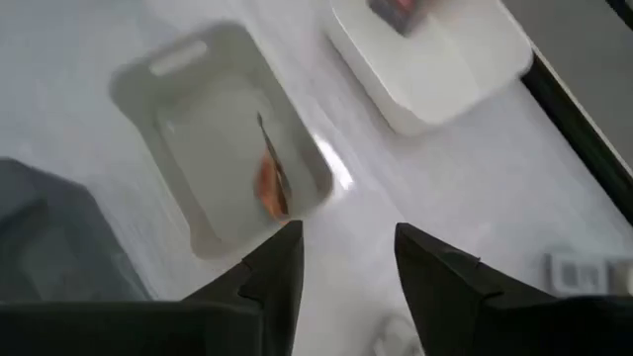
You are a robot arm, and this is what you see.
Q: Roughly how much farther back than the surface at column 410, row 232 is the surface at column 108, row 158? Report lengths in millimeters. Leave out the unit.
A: 254
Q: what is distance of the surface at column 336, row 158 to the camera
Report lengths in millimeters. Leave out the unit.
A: 365
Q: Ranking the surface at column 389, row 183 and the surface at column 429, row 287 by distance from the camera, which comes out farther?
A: surface at column 389, row 183
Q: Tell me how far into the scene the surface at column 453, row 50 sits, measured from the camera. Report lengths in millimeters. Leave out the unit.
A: 391
